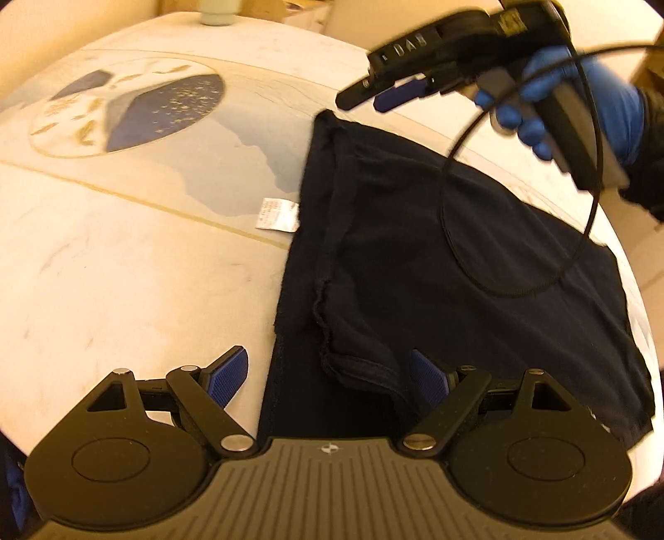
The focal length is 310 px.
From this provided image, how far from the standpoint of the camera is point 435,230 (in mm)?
225

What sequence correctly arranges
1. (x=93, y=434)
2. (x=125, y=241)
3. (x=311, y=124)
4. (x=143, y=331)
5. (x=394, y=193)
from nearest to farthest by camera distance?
(x=93, y=434)
(x=143, y=331)
(x=125, y=241)
(x=394, y=193)
(x=311, y=124)

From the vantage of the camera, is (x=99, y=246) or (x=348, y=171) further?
(x=348, y=171)

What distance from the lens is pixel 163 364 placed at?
0.464ft

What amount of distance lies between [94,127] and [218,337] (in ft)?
0.817

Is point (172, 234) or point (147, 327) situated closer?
point (147, 327)

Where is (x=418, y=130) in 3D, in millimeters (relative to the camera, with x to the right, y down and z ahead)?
(117, -193, 367)

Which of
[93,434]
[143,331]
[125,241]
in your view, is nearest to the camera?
[93,434]

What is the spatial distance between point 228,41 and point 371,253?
1.540 ft

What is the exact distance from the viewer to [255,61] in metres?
0.365

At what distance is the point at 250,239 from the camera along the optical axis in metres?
0.199

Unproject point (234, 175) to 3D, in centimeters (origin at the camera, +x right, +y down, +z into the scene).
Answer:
(-7.2, -7.9, 22.6)

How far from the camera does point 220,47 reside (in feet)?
1.224

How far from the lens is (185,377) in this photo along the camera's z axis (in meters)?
0.088

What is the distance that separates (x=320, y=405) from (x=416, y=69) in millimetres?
207

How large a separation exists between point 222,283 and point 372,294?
89mm

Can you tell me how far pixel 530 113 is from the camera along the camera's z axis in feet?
0.516

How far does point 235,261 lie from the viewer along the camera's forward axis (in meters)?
0.187

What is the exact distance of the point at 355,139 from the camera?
27.9cm

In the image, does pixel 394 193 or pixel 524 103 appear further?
pixel 394 193

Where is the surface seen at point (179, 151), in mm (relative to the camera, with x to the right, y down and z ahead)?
(-123, -104, 223)

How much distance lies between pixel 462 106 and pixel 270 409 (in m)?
0.626

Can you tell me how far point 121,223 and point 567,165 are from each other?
0.302 m
